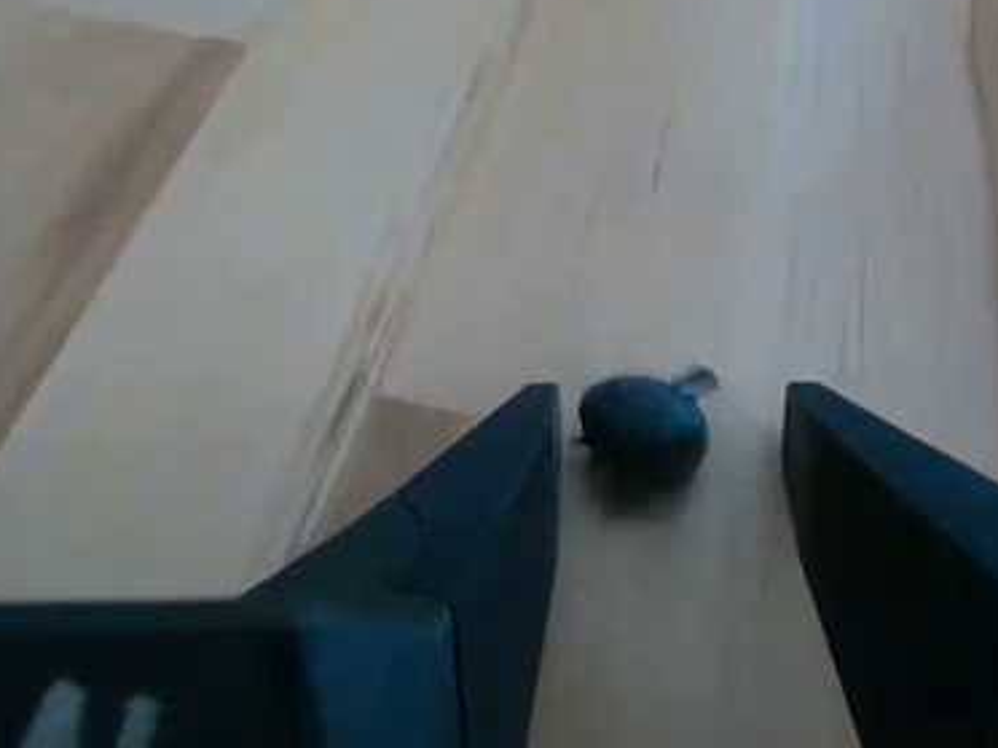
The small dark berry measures 15 millimetres across.
